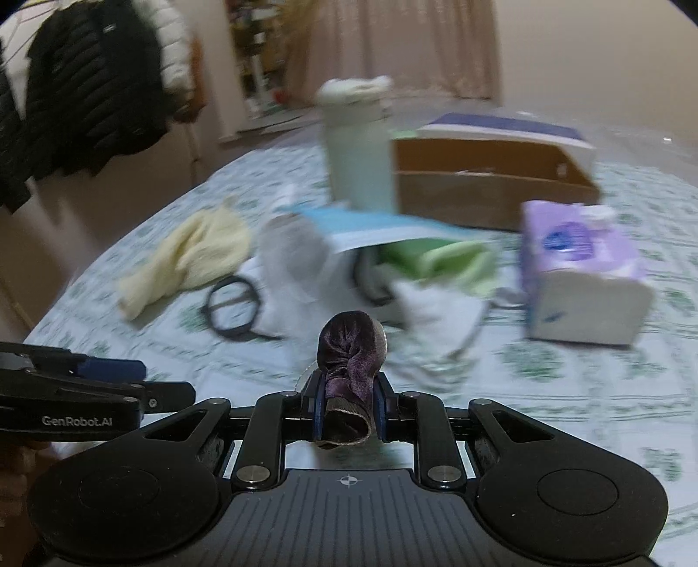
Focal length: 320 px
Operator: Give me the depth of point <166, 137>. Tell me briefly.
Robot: Estimated at 1.279m.
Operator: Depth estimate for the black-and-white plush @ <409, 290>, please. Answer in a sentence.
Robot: This image doesn't seem to have a black-and-white plush in it.
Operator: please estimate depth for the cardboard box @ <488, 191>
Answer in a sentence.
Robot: The depth is 0.322m.
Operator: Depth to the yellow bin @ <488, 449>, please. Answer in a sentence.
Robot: No yellow bin in view, so I can't say.
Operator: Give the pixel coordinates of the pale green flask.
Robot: <355, 148>
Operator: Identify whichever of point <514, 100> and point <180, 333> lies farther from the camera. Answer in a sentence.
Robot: The more distant is point <514, 100>.
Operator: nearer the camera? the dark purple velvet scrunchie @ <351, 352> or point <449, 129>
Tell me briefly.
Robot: Going with the dark purple velvet scrunchie @ <351, 352>.
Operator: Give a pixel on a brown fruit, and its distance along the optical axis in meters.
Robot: I don't see a brown fruit.
